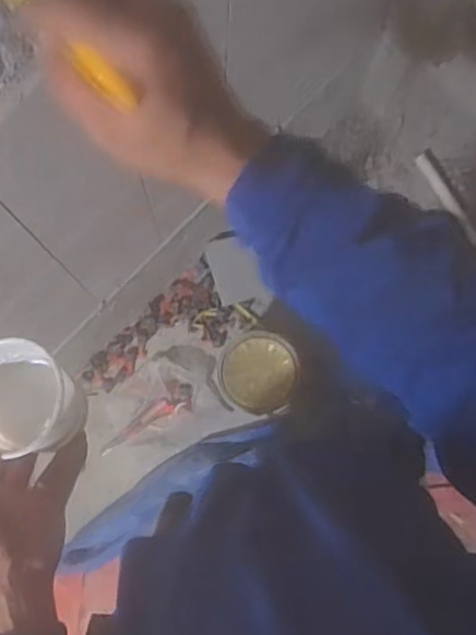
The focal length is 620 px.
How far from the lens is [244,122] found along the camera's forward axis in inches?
14.40

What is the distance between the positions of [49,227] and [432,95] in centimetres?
109.4

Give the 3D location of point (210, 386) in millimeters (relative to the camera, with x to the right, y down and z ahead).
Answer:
(-68, 161, 1413)

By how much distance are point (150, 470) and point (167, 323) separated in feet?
1.13

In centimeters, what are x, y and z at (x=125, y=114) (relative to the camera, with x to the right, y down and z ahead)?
(-5.8, -10.0, 31.9)

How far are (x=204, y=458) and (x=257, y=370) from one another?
8.95 inches

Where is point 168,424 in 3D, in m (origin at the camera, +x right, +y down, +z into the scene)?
(-0.162, 0.249, 1.403)

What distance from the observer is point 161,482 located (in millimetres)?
1349

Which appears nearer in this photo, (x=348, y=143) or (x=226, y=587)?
(x=226, y=587)

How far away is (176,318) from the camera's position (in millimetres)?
1461

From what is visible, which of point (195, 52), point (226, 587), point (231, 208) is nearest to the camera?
point (195, 52)

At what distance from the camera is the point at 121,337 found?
1460mm

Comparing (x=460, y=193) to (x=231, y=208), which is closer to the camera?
(x=231, y=208)

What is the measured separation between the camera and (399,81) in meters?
1.50

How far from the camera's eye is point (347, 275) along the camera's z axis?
1.216 feet

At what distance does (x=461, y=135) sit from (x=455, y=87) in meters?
0.11

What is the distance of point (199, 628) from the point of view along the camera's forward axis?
0.39m

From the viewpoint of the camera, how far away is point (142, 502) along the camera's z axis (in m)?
1.34

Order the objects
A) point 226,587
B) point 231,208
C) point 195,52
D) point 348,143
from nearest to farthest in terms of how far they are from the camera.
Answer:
point 195,52 < point 231,208 < point 226,587 < point 348,143

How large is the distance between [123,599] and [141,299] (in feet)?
3.11

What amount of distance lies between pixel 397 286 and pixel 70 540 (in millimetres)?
1198

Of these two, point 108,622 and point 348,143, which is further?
point 348,143

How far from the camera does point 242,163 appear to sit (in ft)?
1.16
